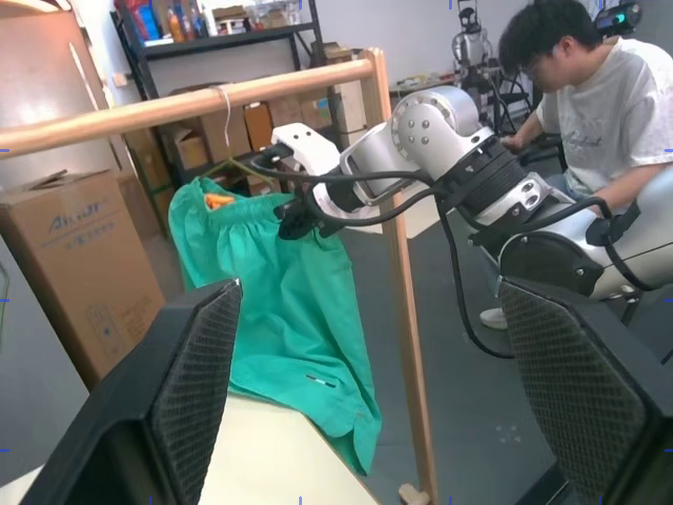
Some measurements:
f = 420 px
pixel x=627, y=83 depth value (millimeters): 1058
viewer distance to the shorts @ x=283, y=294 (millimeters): 470
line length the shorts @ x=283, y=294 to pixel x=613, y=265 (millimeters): 316
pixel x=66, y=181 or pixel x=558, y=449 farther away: pixel x=66, y=181
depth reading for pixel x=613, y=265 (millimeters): 287
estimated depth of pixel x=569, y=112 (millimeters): 1292
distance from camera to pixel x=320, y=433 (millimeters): 406
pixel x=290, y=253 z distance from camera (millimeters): 458
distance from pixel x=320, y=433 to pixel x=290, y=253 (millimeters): 189
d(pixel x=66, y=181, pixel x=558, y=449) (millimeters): 1243
